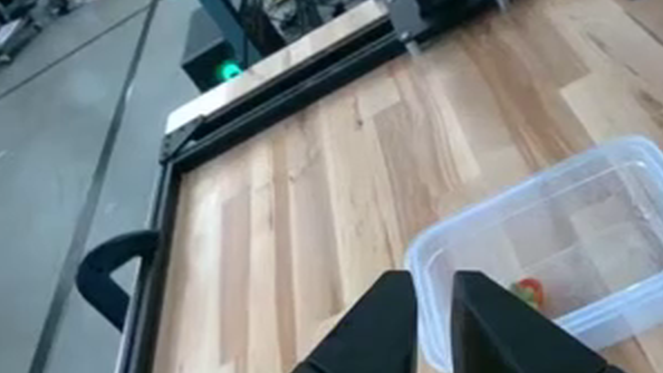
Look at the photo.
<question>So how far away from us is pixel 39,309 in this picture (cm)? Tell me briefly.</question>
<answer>The z-distance from the camera to pixel 39,309 is 282.7cm.</answer>
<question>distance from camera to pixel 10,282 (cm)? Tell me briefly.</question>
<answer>Measured from the camera, pixel 10,282 is 312.0cm away.</answer>
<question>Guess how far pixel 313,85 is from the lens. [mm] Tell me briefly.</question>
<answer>In camera coordinates, pixel 313,85 has a depth of 821mm.</answer>
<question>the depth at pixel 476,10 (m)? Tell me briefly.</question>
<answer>Pixel 476,10 has a depth from the camera of 0.762m.</answer>
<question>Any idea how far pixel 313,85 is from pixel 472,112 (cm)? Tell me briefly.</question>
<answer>A straight line from pixel 313,85 to pixel 472,112 would be 23.3cm long.</answer>
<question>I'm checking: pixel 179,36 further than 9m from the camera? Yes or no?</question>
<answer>No</answer>
